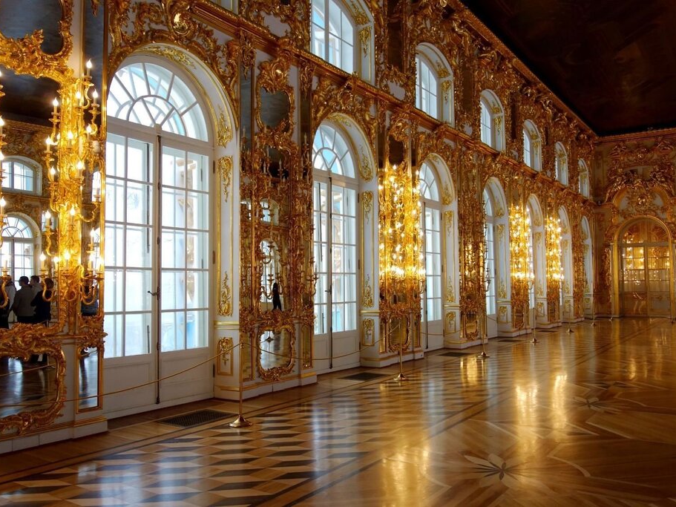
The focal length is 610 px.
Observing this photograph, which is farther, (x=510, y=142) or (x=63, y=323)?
(x=510, y=142)

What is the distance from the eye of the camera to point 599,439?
5654mm

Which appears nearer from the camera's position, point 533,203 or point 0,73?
point 0,73

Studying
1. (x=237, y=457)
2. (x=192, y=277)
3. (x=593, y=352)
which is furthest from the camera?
(x=593, y=352)

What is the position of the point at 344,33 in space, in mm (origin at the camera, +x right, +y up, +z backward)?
(114, 3797, -10613)

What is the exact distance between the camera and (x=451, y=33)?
543 inches

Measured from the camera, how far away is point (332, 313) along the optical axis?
33.1 feet

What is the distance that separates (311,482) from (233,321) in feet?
11.8

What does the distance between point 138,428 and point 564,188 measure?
18.8 m

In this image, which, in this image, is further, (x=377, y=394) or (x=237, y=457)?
(x=377, y=394)

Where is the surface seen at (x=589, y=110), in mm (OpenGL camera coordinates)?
(9314, 5278, -22891)

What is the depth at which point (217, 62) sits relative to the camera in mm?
7551

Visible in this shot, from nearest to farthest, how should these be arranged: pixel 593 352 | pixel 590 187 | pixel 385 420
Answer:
pixel 385 420, pixel 593 352, pixel 590 187

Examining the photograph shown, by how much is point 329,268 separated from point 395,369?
208cm

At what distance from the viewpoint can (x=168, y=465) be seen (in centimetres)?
487

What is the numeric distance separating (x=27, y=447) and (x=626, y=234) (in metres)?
24.9

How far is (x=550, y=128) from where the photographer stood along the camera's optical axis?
2078cm

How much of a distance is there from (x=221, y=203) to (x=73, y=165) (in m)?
2.34

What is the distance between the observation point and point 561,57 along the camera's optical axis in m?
17.4

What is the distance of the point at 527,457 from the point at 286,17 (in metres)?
6.60

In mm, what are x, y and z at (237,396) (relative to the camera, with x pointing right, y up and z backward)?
(-1250, -1777, -7633)

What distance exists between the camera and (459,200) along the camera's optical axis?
13.9m

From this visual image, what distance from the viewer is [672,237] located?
23.9 meters
